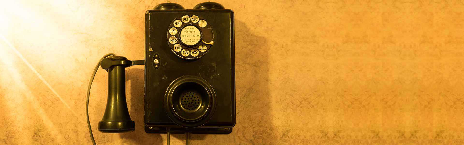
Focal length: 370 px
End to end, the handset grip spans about 142 millimetres.
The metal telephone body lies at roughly 651 millimetres from the camera.
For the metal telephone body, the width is 159 millimetres.
